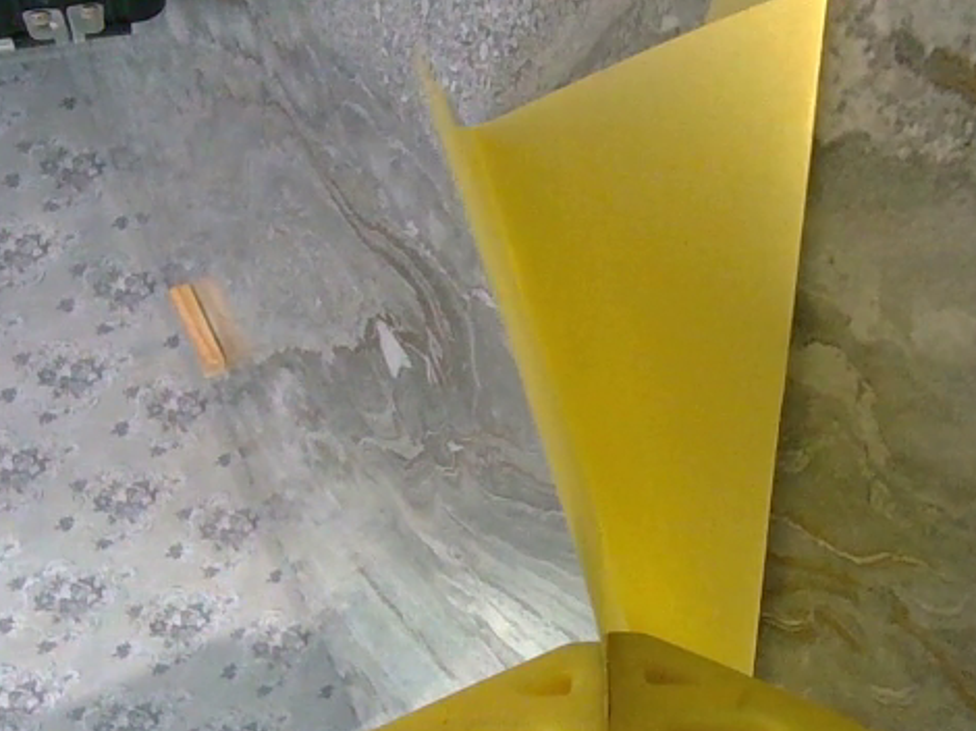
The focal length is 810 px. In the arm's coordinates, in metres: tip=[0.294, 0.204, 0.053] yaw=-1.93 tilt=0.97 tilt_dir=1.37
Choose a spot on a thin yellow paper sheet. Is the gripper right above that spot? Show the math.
Thin yellow paper sheet: at (634, 200)
Spot straight below the gripper: (833, 540)
Offset right in the picture ≈ -0.036 m
Offset up in the picture ≈ 0.040 m
Picture right, in the arm's axes = (cos(yaw), sin(yaw)) = (cos(-1.93), sin(-1.93)) = (-0.352, -0.936)
Picture up, in the arm's axes = (-sin(yaw), cos(yaw)) = (0.936, -0.352)
Move = offset right * picture right + offset up * picture up = -0.036 * (-0.352, -0.936) + 0.040 * (0.936, -0.352) = (0.050, 0.020) m
New position = tip + move = (0.294, 0.204) + (0.050, 0.020) = (0.344, 0.224) m
Distance to move = sqrt(0.050^2 + 0.020^2) = 0.054 m
Lined up (within 0.02 m)? 0.054 >= 0.02, so no
